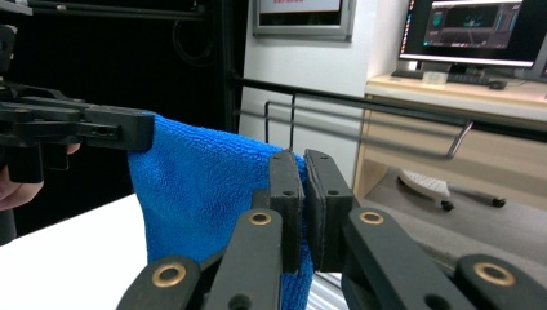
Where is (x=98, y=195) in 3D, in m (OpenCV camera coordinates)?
(-0.915, 0.215, 1.463)

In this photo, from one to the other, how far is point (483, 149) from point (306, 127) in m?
0.848

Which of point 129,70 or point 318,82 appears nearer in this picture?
point 129,70

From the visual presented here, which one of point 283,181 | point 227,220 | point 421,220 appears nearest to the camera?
point 283,181

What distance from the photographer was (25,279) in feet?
1.319

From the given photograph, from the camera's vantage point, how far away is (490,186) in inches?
47.06

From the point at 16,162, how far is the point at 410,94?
1337 mm

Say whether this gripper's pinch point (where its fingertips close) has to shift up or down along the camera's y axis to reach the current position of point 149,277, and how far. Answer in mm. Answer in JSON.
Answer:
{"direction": "down", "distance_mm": 17}

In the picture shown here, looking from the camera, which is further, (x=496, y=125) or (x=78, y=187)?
(x=78, y=187)

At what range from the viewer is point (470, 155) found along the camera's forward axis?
1.211 meters

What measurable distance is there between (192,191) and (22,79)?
126.6 centimetres

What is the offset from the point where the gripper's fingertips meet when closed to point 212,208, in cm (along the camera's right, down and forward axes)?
(-4.2, 2.3, 4.0)

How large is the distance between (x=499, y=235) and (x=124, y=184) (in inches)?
79.20

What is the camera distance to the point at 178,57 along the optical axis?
1.472 metres

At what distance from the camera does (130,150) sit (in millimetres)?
185

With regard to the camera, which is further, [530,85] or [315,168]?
[530,85]

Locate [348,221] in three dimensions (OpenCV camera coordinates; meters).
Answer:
(0.019, 0.017, 0.069)

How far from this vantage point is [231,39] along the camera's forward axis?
1496mm

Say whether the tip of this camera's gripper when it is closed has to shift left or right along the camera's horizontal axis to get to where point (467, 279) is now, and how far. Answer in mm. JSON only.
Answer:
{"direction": "right", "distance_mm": 27}

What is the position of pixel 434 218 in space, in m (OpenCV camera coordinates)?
(0.900, 0.359, 1.558)

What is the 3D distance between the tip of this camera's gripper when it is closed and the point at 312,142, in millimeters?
1602

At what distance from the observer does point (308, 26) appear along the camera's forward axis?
1.440 m

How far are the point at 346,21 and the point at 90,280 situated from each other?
136.4 cm

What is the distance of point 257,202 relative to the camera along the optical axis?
90 millimetres

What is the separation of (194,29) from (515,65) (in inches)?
62.51

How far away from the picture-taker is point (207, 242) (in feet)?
0.536

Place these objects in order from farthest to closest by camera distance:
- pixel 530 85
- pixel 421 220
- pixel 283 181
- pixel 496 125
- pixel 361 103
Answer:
pixel 421 220 > pixel 530 85 > pixel 361 103 > pixel 496 125 > pixel 283 181
